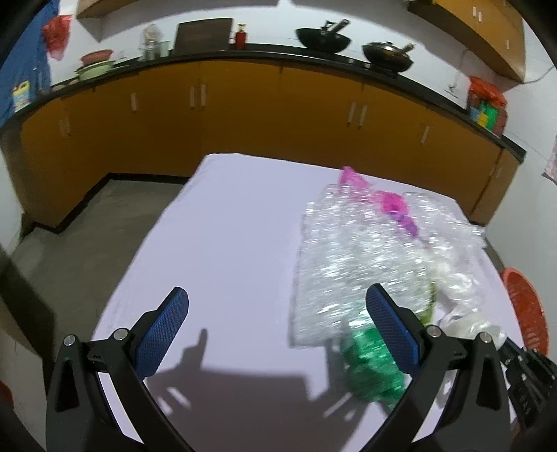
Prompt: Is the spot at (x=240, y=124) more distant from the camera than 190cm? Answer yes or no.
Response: No

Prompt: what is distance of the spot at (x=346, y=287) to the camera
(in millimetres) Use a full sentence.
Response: In camera coordinates, the spot at (x=346, y=287) has a depth of 169mm.

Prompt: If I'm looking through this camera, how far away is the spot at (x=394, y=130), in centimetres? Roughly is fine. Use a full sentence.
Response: The range from the camera to the spot at (x=394, y=130) is 90cm.

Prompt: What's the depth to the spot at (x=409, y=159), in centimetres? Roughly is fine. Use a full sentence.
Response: The camera sees the spot at (x=409, y=159) at a depth of 98cm.

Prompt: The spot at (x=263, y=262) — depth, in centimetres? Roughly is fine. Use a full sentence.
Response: In camera coordinates, the spot at (x=263, y=262) has a depth of 23cm.

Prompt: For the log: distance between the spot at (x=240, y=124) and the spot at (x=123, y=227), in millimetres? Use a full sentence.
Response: The distance separating the spot at (x=240, y=124) and the spot at (x=123, y=227) is roughly 802mm.

